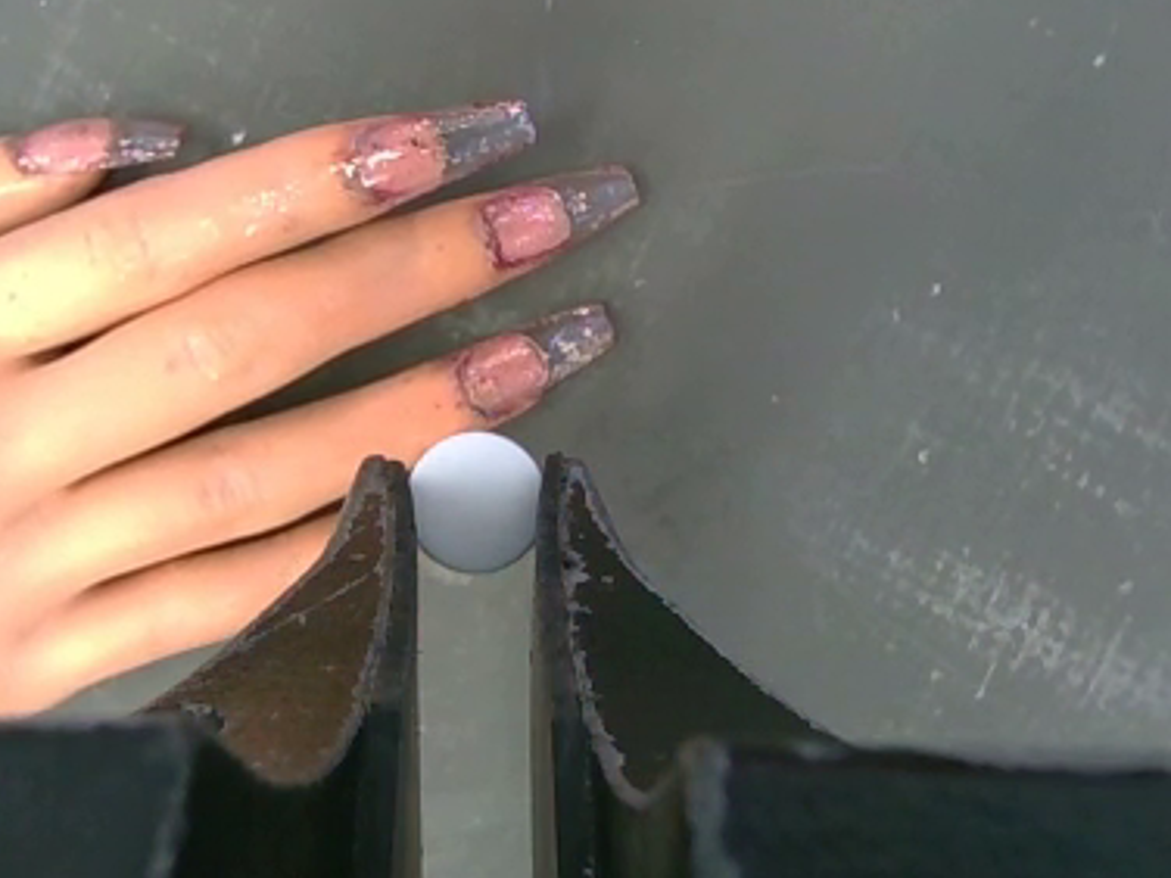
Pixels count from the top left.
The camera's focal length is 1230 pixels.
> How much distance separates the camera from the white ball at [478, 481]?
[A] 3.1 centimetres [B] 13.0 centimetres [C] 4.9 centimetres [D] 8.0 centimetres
B
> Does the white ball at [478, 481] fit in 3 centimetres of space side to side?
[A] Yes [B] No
A
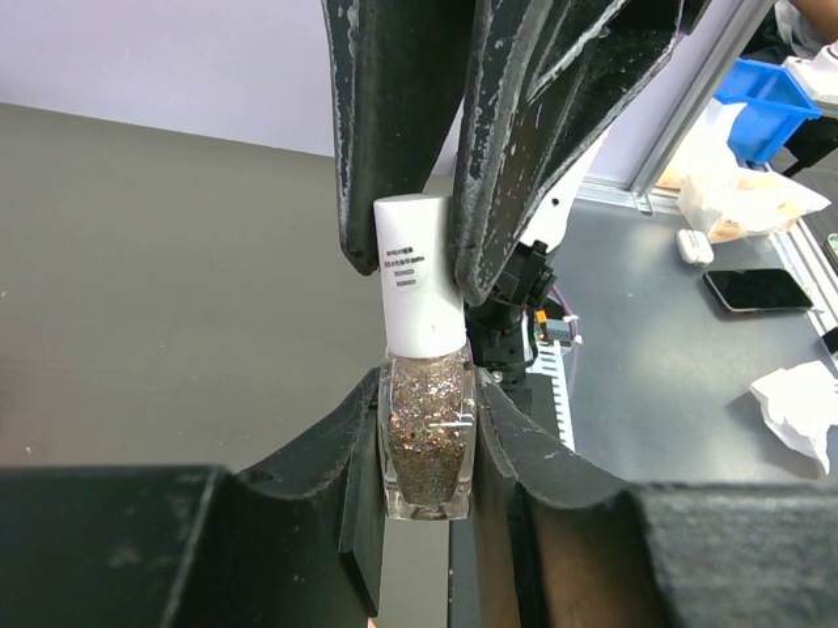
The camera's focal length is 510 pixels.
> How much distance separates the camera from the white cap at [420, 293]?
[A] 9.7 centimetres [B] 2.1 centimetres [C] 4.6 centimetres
A
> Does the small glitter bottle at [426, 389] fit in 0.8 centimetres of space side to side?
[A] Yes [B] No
B
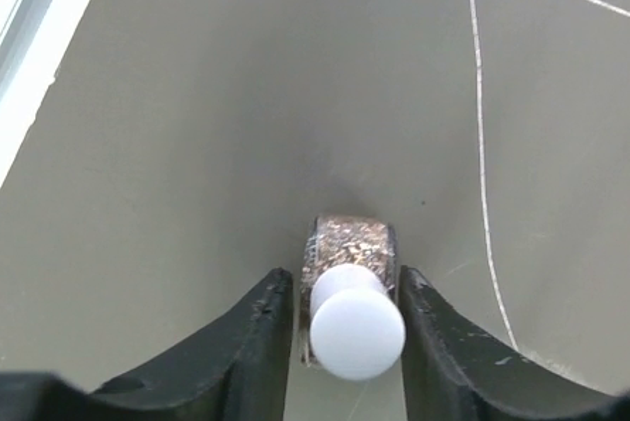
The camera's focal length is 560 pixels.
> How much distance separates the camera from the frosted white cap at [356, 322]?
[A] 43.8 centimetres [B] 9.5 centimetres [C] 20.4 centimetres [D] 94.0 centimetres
B
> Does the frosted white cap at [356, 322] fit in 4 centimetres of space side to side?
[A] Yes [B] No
A
